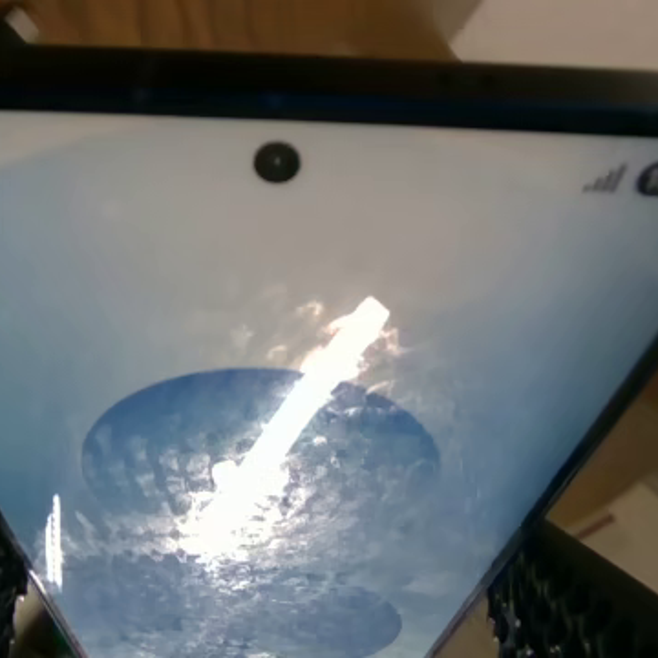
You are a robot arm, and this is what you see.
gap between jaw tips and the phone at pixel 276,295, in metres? 0.054
